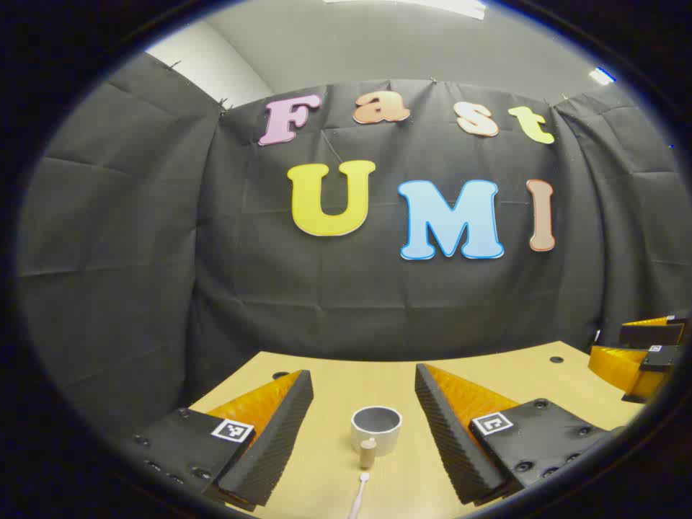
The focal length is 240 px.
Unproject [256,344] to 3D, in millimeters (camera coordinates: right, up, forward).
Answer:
(-394, -416, 888)

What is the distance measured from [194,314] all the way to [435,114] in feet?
4.93

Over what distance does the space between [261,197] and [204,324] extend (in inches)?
28.05

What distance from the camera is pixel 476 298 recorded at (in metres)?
0.74

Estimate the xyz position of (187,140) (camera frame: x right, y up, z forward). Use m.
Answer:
(-0.790, 0.681, 0.799)

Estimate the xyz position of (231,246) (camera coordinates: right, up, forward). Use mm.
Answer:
(-492, 69, 910)

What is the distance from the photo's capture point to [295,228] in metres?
0.88

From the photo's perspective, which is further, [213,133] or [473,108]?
[213,133]

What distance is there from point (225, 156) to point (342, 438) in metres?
1.31

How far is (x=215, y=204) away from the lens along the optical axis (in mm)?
930

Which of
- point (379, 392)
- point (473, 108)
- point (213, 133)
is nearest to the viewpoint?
point (379, 392)

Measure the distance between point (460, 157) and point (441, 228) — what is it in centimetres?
34.9

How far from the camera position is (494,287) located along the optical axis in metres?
0.72

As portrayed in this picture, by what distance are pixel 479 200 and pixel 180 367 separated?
1.53 m

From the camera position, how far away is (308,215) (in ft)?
2.81

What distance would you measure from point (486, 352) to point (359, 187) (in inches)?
35.13

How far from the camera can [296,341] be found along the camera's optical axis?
86.4 centimetres

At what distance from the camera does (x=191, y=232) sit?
941 mm

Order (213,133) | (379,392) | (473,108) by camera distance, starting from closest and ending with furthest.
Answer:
(379,392)
(473,108)
(213,133)

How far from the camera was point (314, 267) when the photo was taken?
2.841 feet

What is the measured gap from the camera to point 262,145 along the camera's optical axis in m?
0.92

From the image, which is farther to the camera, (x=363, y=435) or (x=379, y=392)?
(x=379, y=392)

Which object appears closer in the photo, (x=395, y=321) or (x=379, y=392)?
(x=379, y=392)
